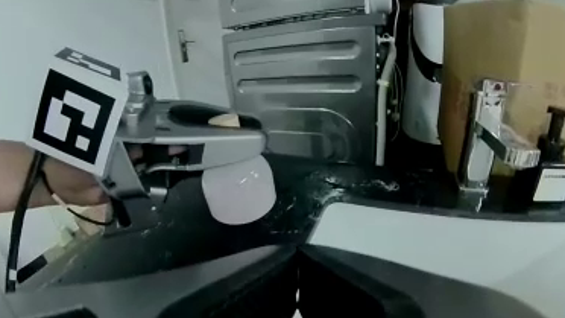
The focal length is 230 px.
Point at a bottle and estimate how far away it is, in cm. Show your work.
Position in the image: (236, 187)
Endpoints: (207, 203), (274, 182)
Size in pixels = √((274 − 207)² + (203 − 182)²) = 70 px
True size ≈ 7.2 cm
Depth = focal length × true size / size in pixels = 230 × 7.2 / 70 = 23.7 cm
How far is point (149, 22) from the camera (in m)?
1.743
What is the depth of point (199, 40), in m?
2.285
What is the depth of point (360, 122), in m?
0.649
